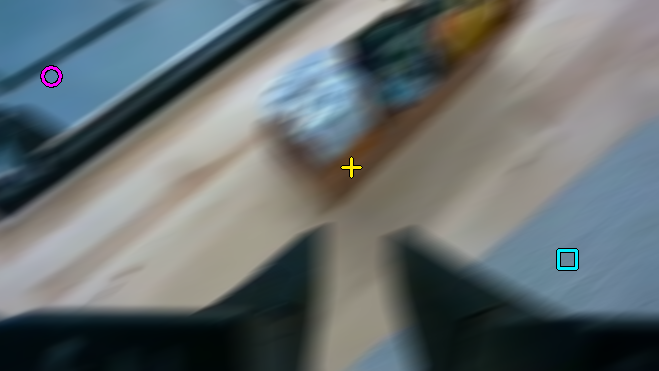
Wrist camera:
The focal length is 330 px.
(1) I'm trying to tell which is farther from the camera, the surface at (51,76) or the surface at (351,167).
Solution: the surface at (51,76)
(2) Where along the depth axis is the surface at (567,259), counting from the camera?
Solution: 0.269 m
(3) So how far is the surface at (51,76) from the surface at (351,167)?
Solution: 1.762 m
